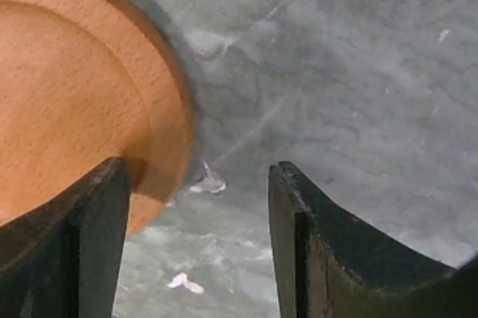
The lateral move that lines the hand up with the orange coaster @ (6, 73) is 5.1 cm left.
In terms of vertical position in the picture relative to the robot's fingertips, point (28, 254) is further down.
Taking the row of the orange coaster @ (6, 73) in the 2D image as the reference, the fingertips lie below it.
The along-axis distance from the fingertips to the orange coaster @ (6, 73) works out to 1.4 cm.
